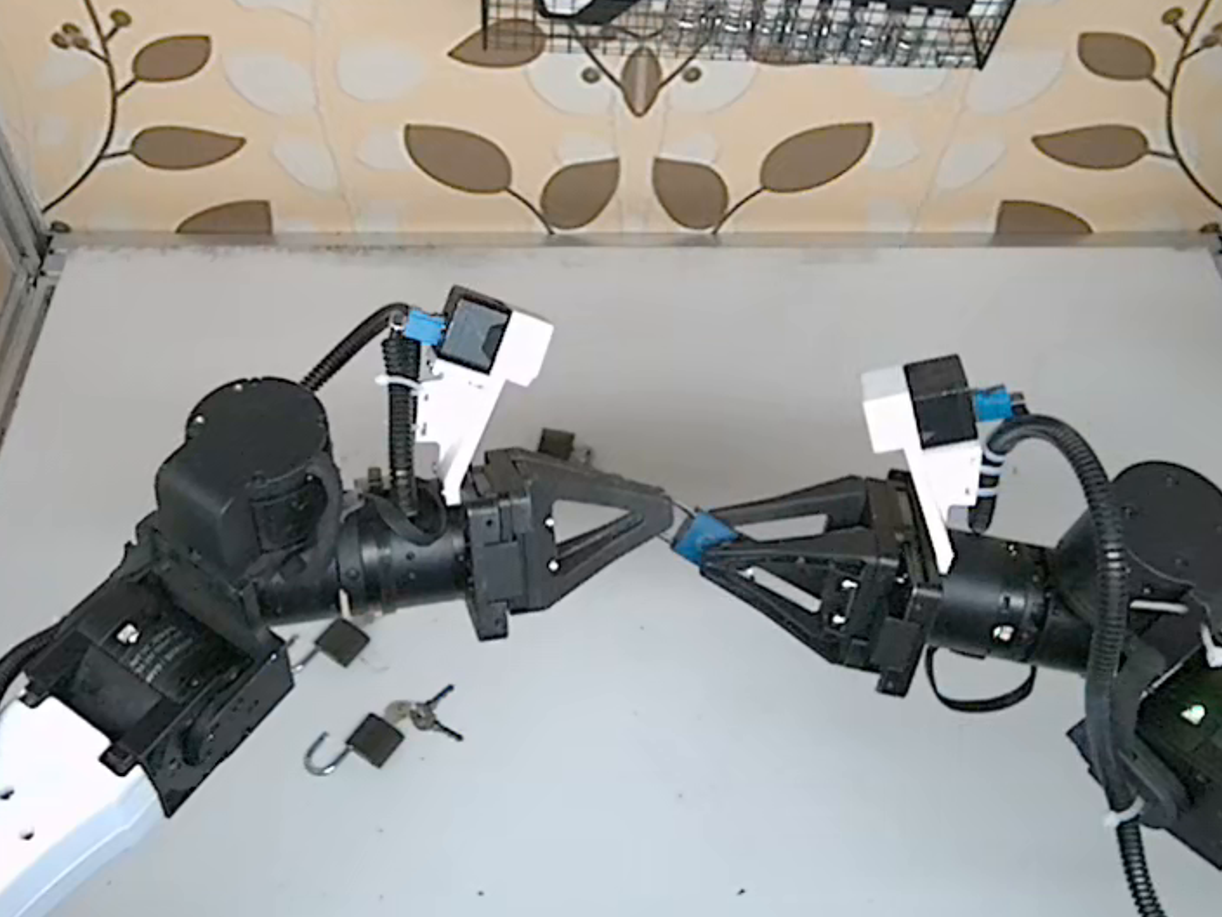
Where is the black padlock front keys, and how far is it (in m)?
(377, 738), 0.915 m
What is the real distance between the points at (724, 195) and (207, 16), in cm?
49.9
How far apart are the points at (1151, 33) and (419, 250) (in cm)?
67.7
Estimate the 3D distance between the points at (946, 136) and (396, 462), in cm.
80.7
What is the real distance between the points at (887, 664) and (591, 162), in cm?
71.6
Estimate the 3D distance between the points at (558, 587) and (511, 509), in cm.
6.4
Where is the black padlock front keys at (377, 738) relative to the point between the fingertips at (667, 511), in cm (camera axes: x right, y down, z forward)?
-18.2, 19.7, 30.9
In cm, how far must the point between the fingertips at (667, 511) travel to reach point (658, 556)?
2.2
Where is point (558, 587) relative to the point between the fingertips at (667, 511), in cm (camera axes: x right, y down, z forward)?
-5.2, 3.3, -2.1
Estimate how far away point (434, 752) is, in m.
0.919
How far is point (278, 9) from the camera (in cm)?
107.3
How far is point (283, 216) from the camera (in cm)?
125.0
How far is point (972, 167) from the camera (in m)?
1.201
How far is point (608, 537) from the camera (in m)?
0.605
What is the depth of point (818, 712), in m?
0.917
